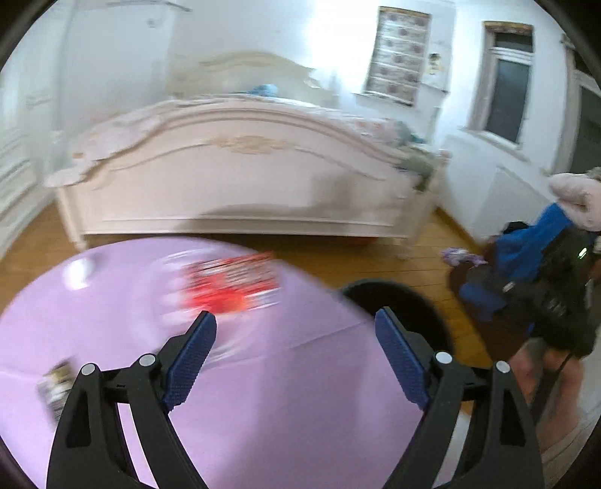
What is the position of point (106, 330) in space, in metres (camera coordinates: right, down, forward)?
(-0.198, 0.082, 0.172)

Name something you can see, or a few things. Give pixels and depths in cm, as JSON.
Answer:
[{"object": "purple table", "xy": [262, 394], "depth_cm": 16.7}]

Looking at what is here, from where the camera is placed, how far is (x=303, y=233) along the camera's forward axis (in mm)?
1097

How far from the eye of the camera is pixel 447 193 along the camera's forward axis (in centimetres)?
192.5

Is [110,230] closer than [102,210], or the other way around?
[102,210]

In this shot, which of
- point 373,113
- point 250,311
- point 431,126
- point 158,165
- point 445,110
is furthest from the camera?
point 373,113

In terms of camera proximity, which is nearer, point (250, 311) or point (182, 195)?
point (250, 311)

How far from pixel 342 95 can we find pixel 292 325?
303.7cm

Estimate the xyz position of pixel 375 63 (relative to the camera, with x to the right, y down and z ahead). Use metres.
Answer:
(0.969, -2.287, 2.002)

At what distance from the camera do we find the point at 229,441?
0.421 feet

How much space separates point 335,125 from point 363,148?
0.17 metres

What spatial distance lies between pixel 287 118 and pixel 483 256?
1.13 meters

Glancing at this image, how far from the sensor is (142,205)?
2.761ft

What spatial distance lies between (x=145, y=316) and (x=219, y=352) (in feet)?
0.30

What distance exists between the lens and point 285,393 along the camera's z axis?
17.1cm

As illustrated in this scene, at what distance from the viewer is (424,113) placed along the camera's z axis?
195.2 centimetres

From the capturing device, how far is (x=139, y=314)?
0.20 meters

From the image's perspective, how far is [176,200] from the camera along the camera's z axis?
0.87 metres
